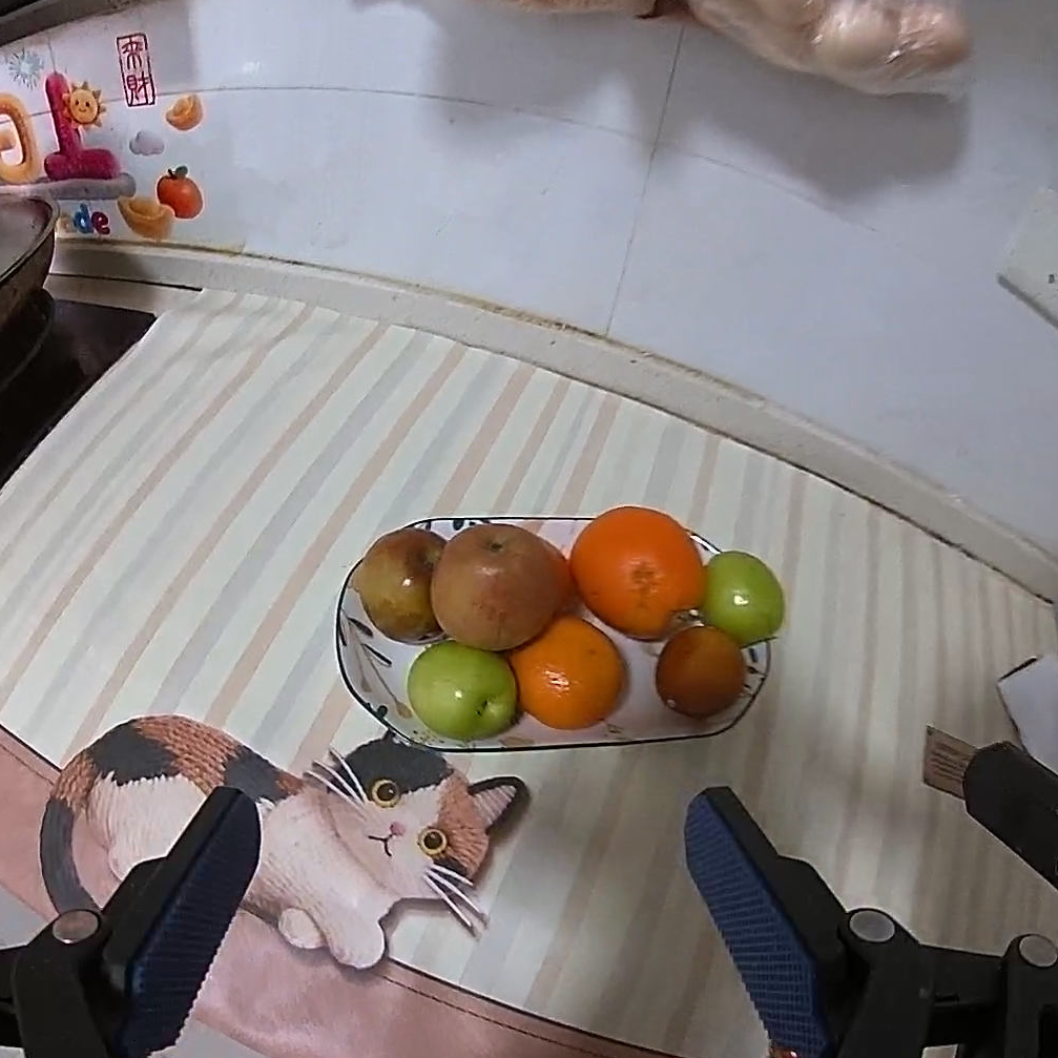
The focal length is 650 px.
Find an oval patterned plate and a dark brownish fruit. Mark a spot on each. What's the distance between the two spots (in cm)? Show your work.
Oval patterned plate: pixel (358, 677), depth ≈ 36.8 cm
Dark brownish fruit: pixel (700, 668), depth ≈ 35.0 cm
Difference in the image plane ≈ 19.6 cm
Depth difference = 36.8 − 35.0 = 1.8 cm
Total distance = √(difference in the image plane² + depth difference²) = √(19.6² + 1.8²) = 19.7 cm
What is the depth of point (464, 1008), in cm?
30.4
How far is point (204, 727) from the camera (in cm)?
37.1
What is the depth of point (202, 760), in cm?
36.1
